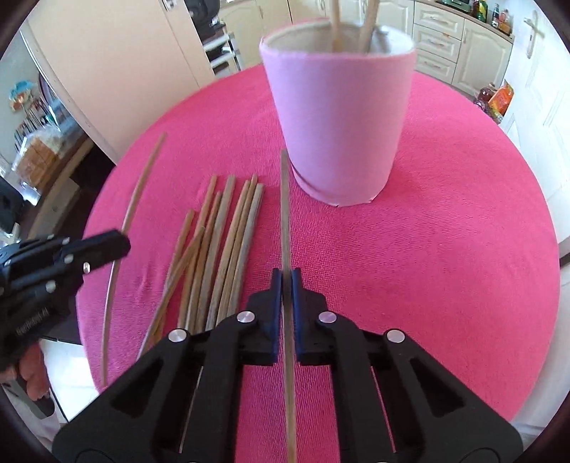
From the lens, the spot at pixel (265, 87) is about 26.3 cm away.
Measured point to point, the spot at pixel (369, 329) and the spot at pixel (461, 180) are 15.3 cm apart.
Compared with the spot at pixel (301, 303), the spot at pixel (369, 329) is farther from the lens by 2.8 cm.
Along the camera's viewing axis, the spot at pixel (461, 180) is 15.2 cm out.
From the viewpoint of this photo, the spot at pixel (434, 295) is 11.9 cm away.
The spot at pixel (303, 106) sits 9.8 cm from the camera.
